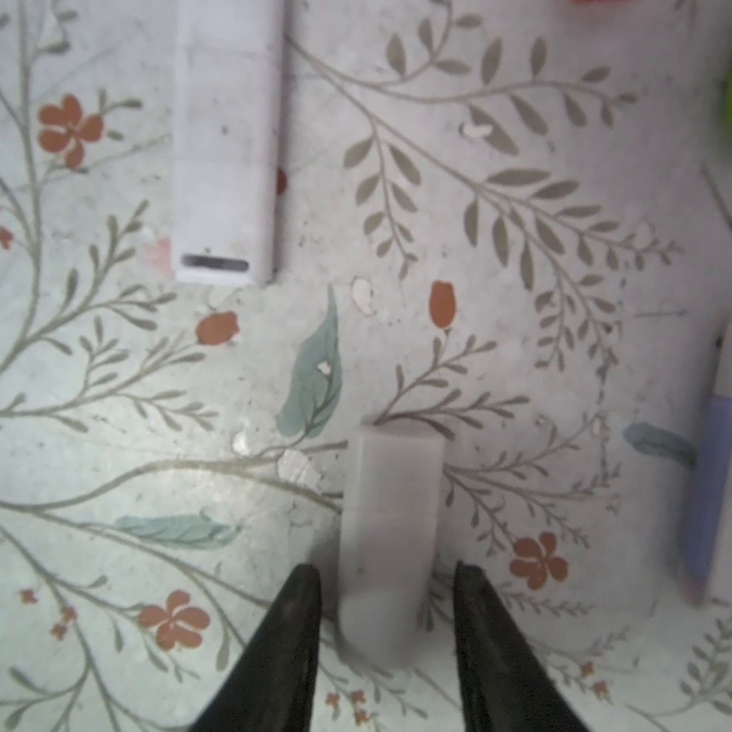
**Question:** Determine the lateral and vertical displacement of the end effector required to align it with the whitish USB drive located at (392, 501) in the gripper's own frame. (Unit: millimetres)
**Answer:** Move 1 mm right and 21 mm up to align with the whitish USB drive located at (392, 501).

**Question:** How much does the wrist need to advance for the fingertips to be even with the whitish USB drive located at (392, 501) (millimetres)?
**Answer:** About 5 mm along the axis.

